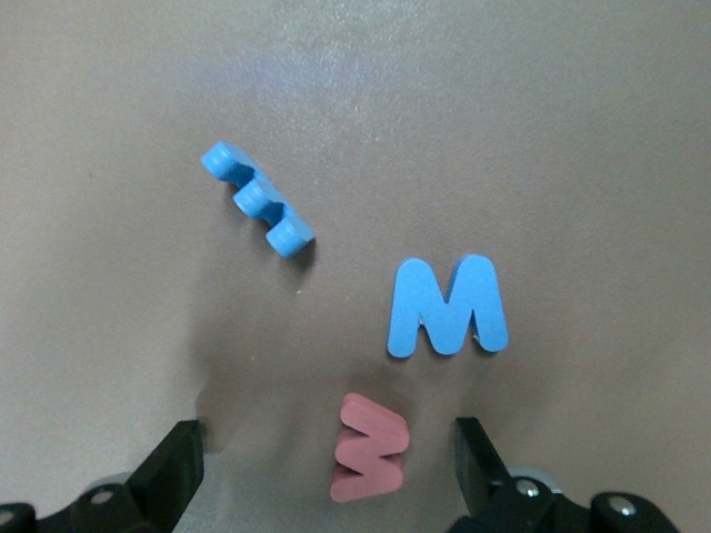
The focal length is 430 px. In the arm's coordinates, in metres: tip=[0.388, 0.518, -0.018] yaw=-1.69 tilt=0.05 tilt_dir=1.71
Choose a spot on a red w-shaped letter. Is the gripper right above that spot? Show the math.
Red w-shaped letter: pixel (369, 471)
Spot straight below the gripper: (329, 424)
Gap right in the picture ~ 0.016 m
Gap up in the picture ~ -0.005 m
Picture right, in the arm's axes = (cos(yaw), sin(yaw)) = (cos(-1.69), sin(-1.69)) = (-0.119, -0.993)
Picture up, in the arm's axes = (-sin(yaw), cos(yaw)) = (0.993, -0.119)
Move = gap right * picture right + gap up * picture up = 0.016 * (-0.119, -0.993) + (-0.005) * (0.993, -0.119) = (-0.007, -0.015) m
Goal = tip + move = (0.388, 0.518) + (-0.007, -0.015) = (0.381, 0.503) m
Length of the move = sqrt((-0.007)**2 + (-0.015)**2) = 0.017 m
Lined up (within 0.02 m)? 0.017 < 0.02, so yes
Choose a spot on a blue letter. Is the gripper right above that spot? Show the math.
Blue letter: pixel (472, 302)
Spot straight below the gripper: (329, 424)
Gap right in the picture ~ 0.048 m
Gap up in the picture ~ 0.051 m
Picture right, in the arm's axes = (cos(yaw), sin(yaw)) = (cos(-1.69), sin(-1.69)) = (-0.119, -0.993)
Picture up, in the arm's axes = (-sin(yaw), cos(yaw)) = (0.993, -0.119)
Move = gap right * picture right + gap up * picture up = 0.048 * (-0.119, -0.993) + 0.051 * (0.993, -0.119) = (0.045, -0.054) m
Goal = tip + move = (0.388, 0.518) + (0.045, -0.054) = (0.433, 0.464) m
Length of the move = sqrt(0.045**2 + (-0.054)**2) = 0.070 m
Lined up (within 0.02 m)? 0.070 >= 0.02, so no
